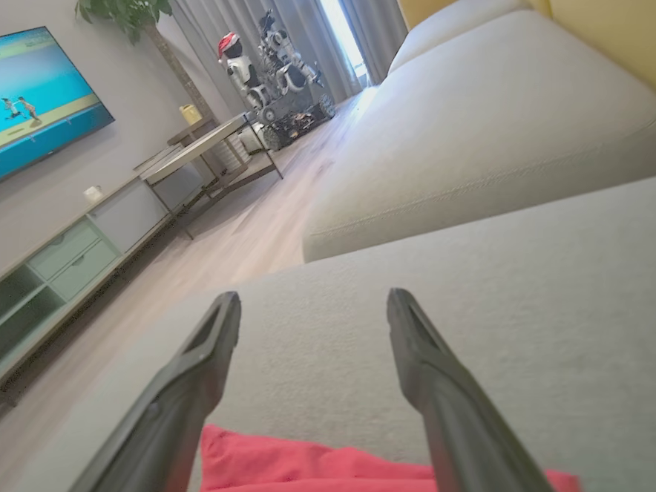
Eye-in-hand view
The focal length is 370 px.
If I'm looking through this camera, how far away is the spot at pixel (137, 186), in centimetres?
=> 242.9 centimetres
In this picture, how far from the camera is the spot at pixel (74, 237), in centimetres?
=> 200.5 centimetres
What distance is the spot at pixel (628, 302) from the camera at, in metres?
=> 0.206 metres
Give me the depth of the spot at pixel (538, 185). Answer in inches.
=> 18.8 inches
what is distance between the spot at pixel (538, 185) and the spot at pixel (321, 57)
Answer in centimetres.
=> 349.1 centimetres
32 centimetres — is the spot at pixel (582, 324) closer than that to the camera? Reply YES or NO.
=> YES
